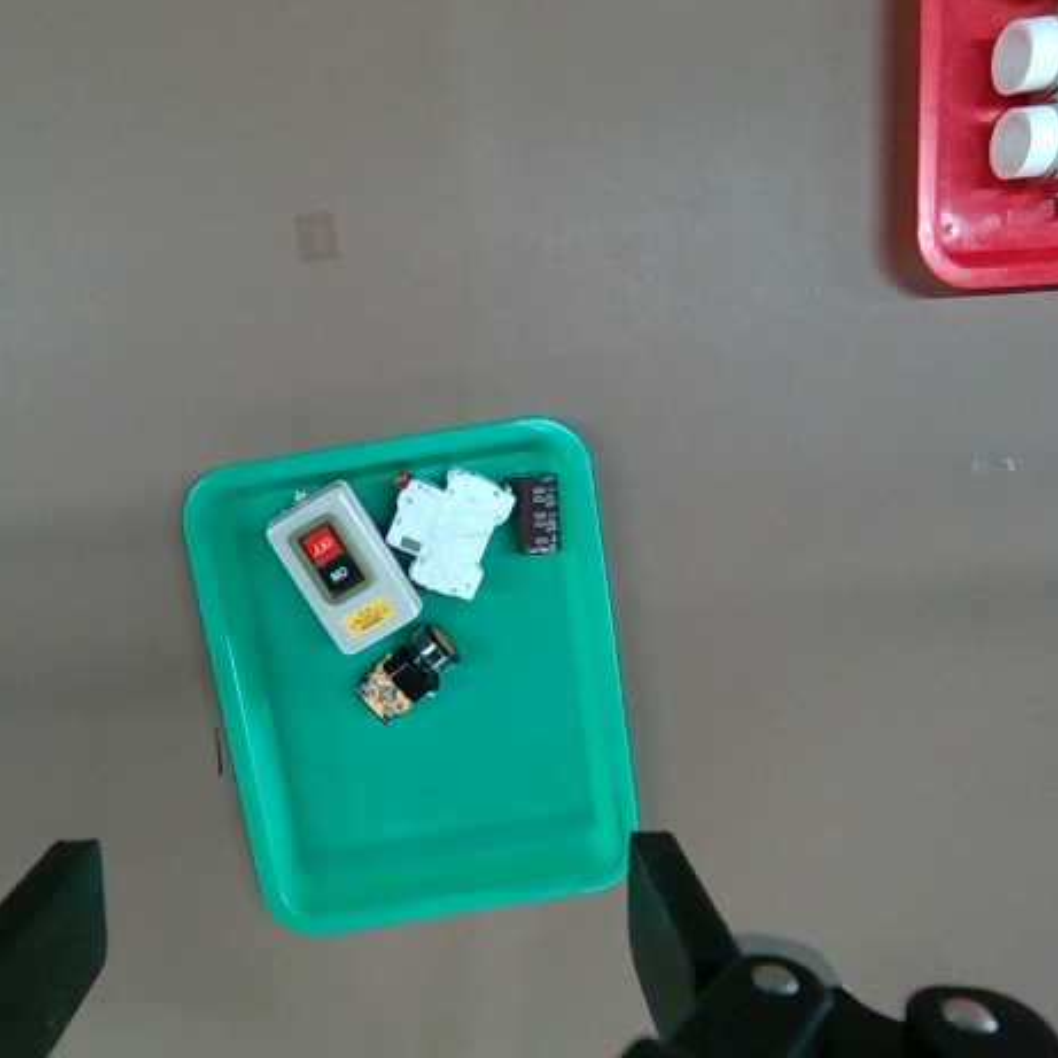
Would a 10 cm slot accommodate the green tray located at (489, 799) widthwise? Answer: No.
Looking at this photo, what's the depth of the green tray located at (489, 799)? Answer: It's 63.3 cm away.
